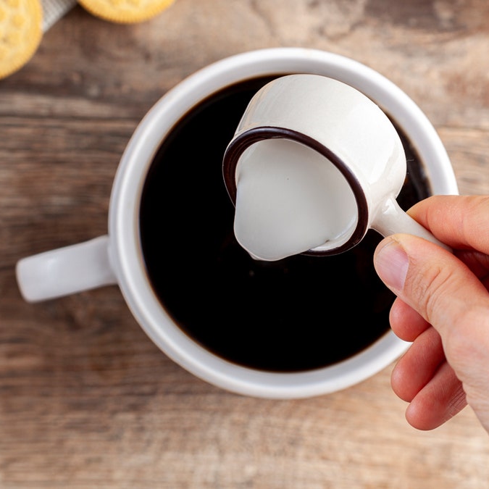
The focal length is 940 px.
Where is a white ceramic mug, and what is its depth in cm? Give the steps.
Location: (127, 236)
Opposite edges: (27, 298), (395, 86)
Span in pixels = √((395 − 27)² + (298 − 86)²) = 425 px
True span ≈ 12.2 cm
Depth = focal length × true span / span in pixels = 940 × 12.2 / 425 = 27.0 cm
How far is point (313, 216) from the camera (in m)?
0.224
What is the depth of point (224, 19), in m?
0.318
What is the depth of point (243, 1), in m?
0.317
